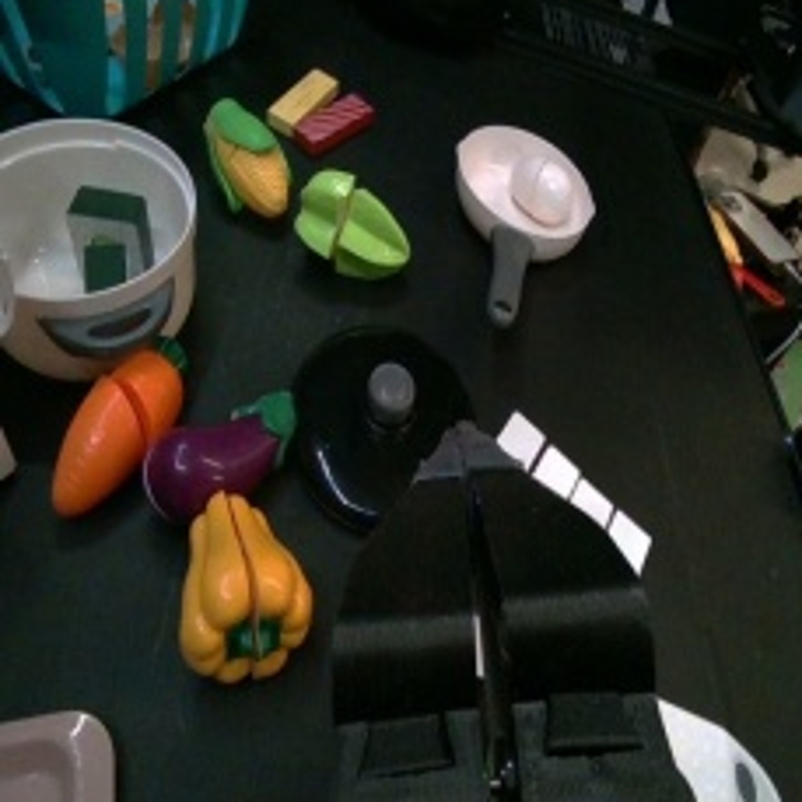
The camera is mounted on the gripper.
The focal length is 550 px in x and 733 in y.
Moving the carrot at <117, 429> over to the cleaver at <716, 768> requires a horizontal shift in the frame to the right.
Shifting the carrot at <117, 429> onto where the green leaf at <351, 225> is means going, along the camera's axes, 8.8 centimetres right, 9.2 centimetres up and 11.3 centimetres forward.
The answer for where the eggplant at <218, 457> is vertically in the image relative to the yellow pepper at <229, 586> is up.
